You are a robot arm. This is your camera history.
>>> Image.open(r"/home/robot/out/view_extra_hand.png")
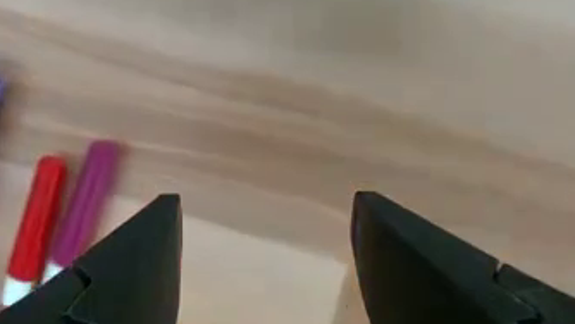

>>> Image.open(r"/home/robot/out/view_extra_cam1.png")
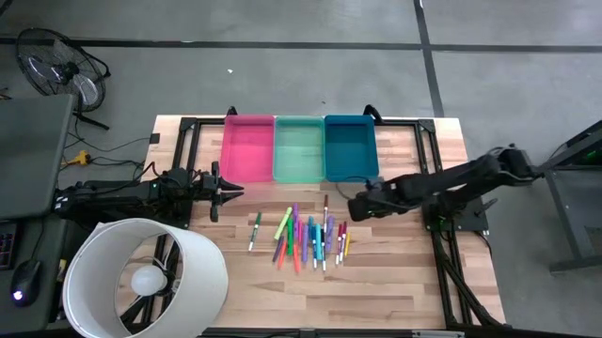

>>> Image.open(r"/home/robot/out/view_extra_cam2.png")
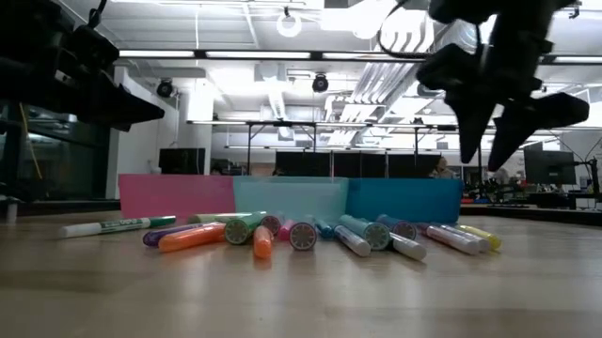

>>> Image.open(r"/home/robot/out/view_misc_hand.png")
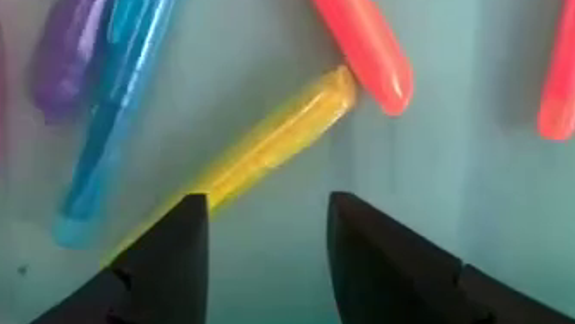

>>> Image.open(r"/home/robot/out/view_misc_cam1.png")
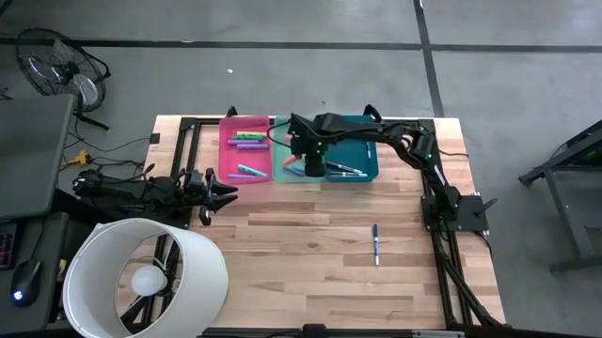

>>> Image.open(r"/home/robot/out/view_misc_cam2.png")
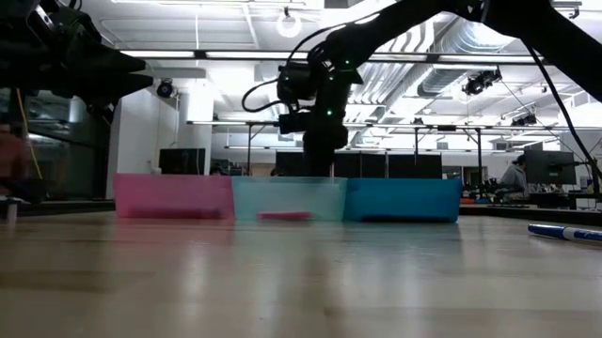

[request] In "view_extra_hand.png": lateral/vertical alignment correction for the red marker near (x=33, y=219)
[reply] left 3.0 inches, down 1.8 inches
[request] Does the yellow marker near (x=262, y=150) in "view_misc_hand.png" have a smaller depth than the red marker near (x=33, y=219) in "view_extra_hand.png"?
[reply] yes
